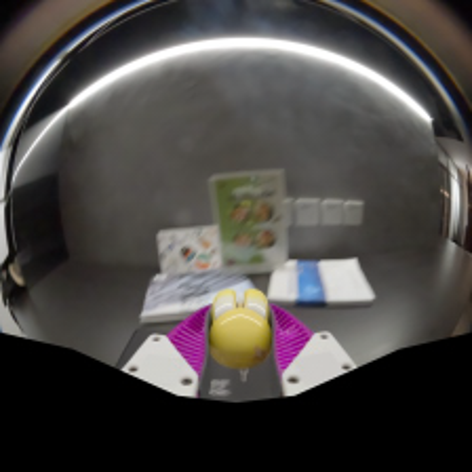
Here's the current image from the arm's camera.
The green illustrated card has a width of 191 millimetres.
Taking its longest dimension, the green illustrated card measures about 311 millimetres.
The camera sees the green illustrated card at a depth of 538 millimetres.
